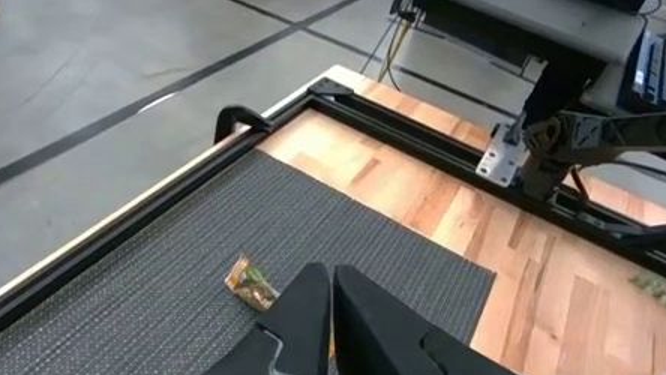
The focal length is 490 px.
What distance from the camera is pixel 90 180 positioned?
68.33 inches

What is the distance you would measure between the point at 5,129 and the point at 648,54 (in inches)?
83.92

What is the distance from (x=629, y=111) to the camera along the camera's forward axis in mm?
924

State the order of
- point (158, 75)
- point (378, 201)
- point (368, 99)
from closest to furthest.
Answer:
point (378, 201) → point (368, 99) → point (158, 75)

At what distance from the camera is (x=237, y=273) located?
0.489 meters

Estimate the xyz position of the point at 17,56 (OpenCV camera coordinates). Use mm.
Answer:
(-1561, -651, 2259)

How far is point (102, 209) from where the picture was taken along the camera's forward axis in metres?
1.643

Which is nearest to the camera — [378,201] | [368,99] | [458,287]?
[458,287]

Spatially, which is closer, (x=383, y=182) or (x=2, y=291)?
(x=2, y=291)

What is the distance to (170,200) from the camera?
559 mm

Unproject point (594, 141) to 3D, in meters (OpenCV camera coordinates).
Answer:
(0.308, -0.054, 0.606)

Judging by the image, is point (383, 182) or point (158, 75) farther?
point (158, 75)

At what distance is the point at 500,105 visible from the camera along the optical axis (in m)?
3.039

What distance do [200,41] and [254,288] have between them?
8.555 ft

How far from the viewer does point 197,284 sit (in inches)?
19.25

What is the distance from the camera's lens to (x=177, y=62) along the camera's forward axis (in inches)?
100.11

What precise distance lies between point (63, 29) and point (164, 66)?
65.0 centimetres

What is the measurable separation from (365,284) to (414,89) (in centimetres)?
296.4

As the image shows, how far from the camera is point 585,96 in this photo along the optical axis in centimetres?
95.3

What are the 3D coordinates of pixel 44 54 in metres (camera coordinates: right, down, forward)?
(-1.459, -0.672, 2.324)

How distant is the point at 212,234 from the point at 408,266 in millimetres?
233

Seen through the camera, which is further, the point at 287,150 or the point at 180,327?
the point at 287,150

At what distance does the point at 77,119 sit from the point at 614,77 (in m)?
1.932
